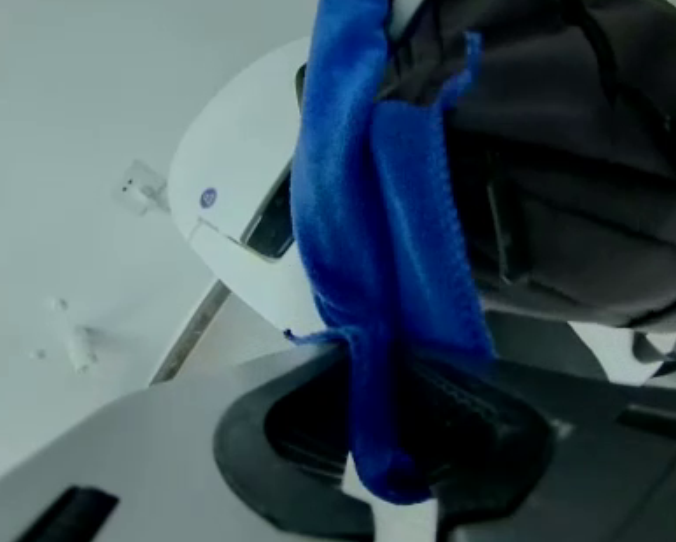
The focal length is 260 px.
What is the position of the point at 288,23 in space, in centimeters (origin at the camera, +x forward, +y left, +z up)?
(42.2, 12.9, 52.8)

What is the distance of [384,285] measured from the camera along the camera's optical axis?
11.1 centimetres

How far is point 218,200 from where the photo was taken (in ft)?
0.811

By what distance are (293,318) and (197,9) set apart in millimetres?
515

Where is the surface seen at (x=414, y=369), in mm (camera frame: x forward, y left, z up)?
(93, -26, -36)

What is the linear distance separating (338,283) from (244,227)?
154 millimetres

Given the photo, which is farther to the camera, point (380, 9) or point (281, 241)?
point (281, 241)

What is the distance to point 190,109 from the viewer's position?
1.360 feet

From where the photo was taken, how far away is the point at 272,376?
0.076 m

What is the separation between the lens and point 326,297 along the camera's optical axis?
118mm

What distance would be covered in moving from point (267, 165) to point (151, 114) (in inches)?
13.15

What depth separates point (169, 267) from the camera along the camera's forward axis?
0.595m

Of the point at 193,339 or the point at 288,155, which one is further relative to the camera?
the point at 193,339

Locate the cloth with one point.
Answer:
(361, 164)

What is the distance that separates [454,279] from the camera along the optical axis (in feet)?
0.301

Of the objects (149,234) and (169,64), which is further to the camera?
(149,234)

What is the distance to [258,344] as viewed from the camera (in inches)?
31.04

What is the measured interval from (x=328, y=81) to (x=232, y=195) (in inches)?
6.80
